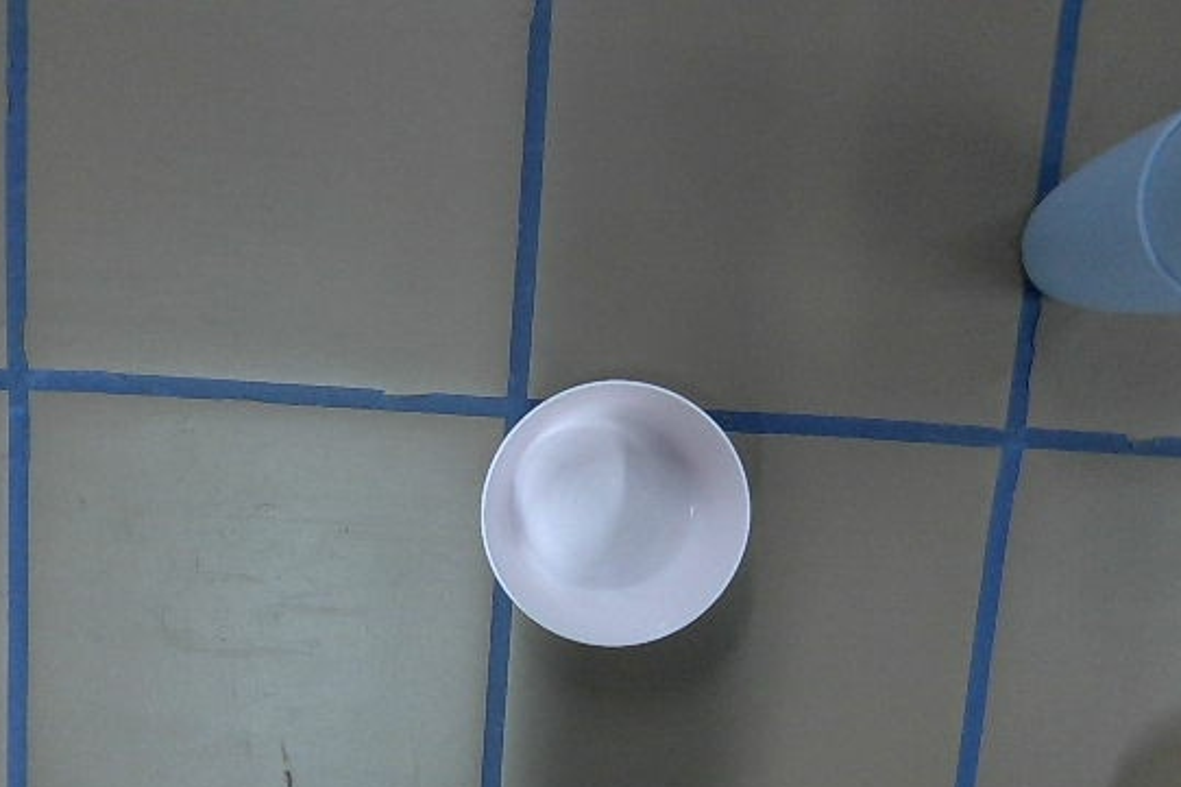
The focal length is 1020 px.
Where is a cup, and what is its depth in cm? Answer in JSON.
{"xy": [613, 500], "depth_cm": 48.9}
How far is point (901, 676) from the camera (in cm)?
51.1
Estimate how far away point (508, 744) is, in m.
0.516
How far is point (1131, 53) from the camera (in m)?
0.453
